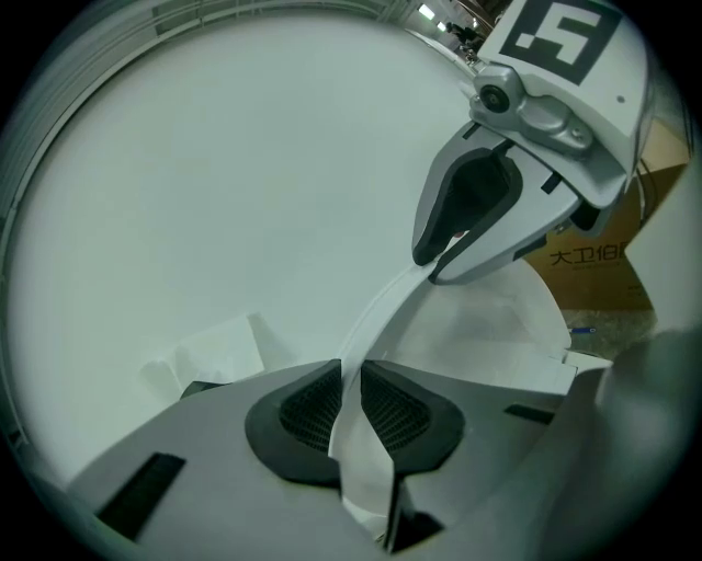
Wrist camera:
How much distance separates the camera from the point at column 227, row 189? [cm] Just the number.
26.5

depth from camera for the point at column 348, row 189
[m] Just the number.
0.360

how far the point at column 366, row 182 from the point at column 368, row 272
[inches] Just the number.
9.1

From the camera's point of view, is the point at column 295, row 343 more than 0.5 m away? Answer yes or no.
No

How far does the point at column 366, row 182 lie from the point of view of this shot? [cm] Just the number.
38.0

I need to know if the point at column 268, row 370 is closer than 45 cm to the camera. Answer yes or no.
Yes

